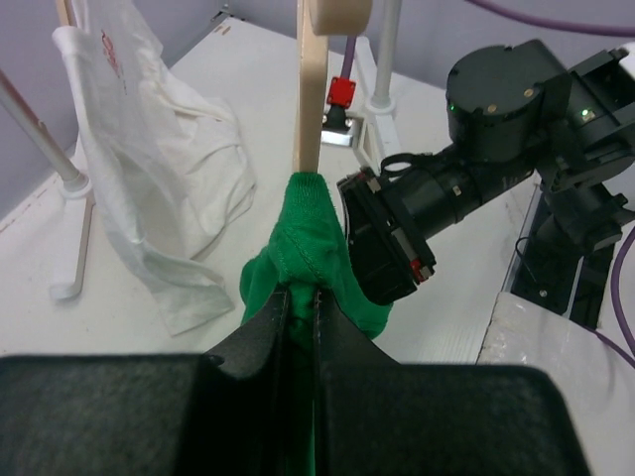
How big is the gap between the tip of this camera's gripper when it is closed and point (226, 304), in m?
0.383

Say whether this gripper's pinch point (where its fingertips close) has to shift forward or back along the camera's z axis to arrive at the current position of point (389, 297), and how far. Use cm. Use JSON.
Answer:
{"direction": "forward", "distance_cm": 15.7}

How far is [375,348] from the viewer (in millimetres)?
80

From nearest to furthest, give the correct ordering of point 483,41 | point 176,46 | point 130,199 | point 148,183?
point 130,199, point 148,183, point 483,41, point 176,46

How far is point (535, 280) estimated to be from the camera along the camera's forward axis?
1.732 feet

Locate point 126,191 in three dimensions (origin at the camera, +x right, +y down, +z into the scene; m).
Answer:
(-0.170, -0.042, 0.332)

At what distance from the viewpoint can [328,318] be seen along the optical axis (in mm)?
102

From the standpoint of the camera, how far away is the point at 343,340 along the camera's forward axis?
0.087 metres

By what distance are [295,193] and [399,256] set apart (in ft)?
0.570

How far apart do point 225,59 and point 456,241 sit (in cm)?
57.2

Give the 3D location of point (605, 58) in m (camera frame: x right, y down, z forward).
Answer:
(0.205, -0.133, 0.279)

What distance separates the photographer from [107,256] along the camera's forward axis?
55.5 centimetres

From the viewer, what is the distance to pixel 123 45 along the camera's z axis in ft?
1.777

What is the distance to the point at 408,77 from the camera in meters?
0.743

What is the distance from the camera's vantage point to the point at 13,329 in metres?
0.502

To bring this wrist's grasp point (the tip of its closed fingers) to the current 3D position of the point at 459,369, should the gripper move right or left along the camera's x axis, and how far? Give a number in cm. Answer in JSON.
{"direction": "right", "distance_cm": 2.0}

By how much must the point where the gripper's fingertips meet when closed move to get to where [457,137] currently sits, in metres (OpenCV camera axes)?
(0.101, -0.096, 0.118)

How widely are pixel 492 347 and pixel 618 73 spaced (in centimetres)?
33.2

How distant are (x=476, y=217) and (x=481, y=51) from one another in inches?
14.67

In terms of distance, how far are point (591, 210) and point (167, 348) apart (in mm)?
533

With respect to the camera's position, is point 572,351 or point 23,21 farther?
point 23,21

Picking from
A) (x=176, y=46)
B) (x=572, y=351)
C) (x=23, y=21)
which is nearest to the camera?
(x=572, y=351)

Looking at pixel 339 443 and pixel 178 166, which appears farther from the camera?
pixel 178 166

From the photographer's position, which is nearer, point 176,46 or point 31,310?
point 31,310

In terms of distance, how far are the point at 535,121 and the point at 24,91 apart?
0.681 m

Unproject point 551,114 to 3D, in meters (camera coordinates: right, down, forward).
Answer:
(0.152, -0.085, 0.256)

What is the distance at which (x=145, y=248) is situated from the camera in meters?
0.353
